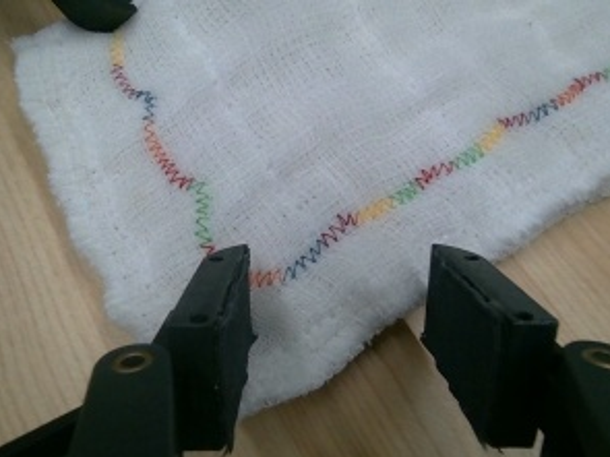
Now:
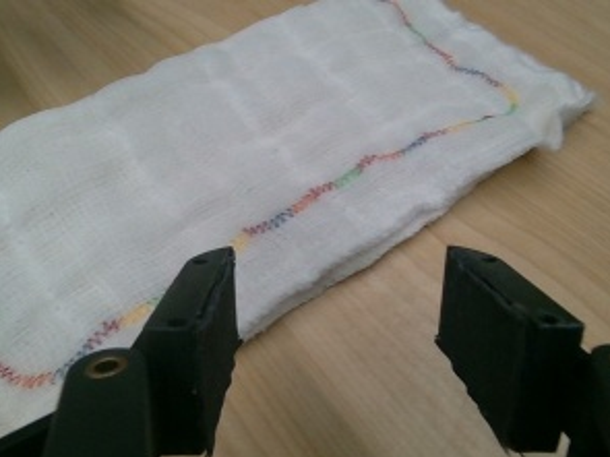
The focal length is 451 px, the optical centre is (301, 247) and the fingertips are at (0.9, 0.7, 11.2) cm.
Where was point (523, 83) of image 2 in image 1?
out of view
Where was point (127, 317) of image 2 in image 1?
[365, 212]
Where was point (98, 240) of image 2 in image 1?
[323, 112]
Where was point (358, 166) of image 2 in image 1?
out of view
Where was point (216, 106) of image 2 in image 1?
out of view
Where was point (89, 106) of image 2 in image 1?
out of view
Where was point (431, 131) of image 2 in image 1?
out of view
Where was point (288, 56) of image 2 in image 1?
out of view
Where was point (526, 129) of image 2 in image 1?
out of view
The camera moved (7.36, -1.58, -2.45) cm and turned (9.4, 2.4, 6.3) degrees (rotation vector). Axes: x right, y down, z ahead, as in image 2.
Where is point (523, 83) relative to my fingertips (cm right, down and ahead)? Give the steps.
Same point in image 1: out of view, so can't triangulate
Depth by eye ≈ 21.8 cm
Right of the camera ≈ 10.9 cm
Down from the camera ≈ -8.0 cm
From the fingertips = (right, down, depth) - fingertips = (10.9, -8.0, 21.8) - (0.9, 0.7, 11.2) = (10.0, -8.7, 10.6) cm
Would closing now pinch that exact spot? no
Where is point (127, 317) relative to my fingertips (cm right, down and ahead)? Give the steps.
Same point in image 1: (365, 212)
Lens distortion: small
Without the rotation = (365, 212) rotated by (-9.4, -2.4, -6.3) degrees = (346, 280)
Shift in x = 346 - 127 = 219 px
Pixels from centre = 346 - 301 = 45 px
Depth = (focal length · move right - pixels from centre · move ahead) / shift = (451 · 7.36 - 45 · (-2.45)) / 219 = (3319.36 - (-110.25)) / 219 = 3429.61 / 219 = 15.7 cm
Right of the camera = (x - centre x) · depth / focal length = (127 - 301) · 15.7 / 451 = -6.1 cm
Down from the camera = (y - centre y) · depth / focal length = (317 - 247) · 15.7 / 451 = 2.4 cm
From the fingertips = (right, down, depth) - fingertips = (-6.1, 2.4, 15.7) - (0.9, 0.7, 11.2) = (-7.0, 1.7, 4.5) cm
Would closing now pinch that exact spot? no
